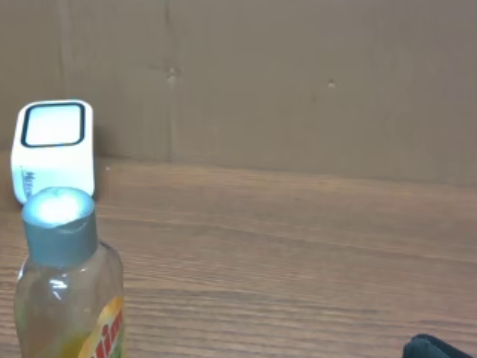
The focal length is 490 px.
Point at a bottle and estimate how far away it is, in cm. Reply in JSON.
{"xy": [69, 303], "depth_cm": 21.1}
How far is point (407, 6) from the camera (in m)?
0.51
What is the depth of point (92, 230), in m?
0.22
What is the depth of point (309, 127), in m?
0.59
